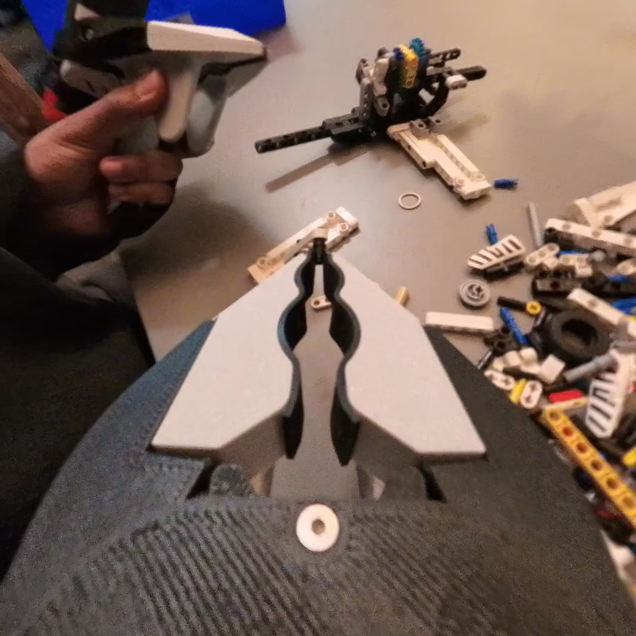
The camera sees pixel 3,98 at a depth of 1389 millimeters.
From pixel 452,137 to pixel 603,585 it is 313 millimeters.
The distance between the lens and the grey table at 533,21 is 334 millimeters.
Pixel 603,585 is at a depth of 51 millimeters.
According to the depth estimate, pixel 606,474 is 159 millimeters from the camera.
